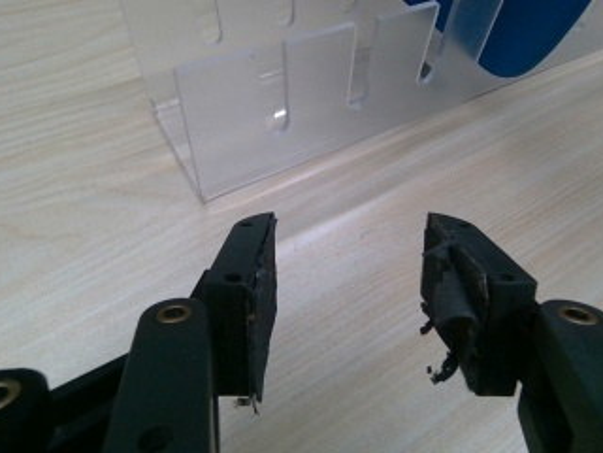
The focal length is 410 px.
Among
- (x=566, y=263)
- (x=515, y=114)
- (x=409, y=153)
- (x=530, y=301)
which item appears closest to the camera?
(x=530, y=301)

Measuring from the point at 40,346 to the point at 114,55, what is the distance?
0.161 m

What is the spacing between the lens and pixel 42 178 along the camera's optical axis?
0.588 ft

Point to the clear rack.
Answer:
(294,85)

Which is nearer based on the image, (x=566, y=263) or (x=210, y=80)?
(x=210, y=80)

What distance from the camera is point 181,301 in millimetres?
75

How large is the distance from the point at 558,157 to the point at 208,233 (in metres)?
0.182

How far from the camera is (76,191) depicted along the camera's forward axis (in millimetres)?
176

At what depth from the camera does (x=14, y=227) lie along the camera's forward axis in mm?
165

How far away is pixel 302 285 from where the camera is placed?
0.159 m

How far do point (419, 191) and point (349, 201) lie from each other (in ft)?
0.112

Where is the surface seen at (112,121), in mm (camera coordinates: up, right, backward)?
(51, -92, -200)

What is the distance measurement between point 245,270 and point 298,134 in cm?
10.5

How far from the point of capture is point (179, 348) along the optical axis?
6.4 centimetres

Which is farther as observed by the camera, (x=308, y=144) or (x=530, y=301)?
(x=308, y=144)

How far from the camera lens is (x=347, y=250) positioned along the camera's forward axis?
0.556 ft

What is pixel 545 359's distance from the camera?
6.5cm

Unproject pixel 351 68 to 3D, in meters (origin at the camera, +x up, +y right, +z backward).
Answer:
(0.061, 0.019, -0.156)
